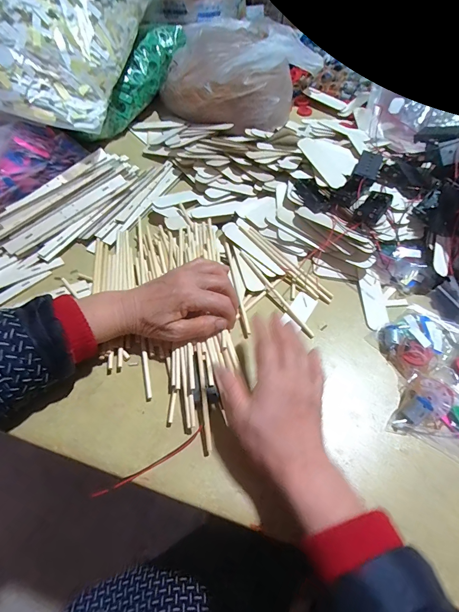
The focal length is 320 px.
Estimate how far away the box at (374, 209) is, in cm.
43.1
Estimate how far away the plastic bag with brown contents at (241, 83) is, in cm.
62.3
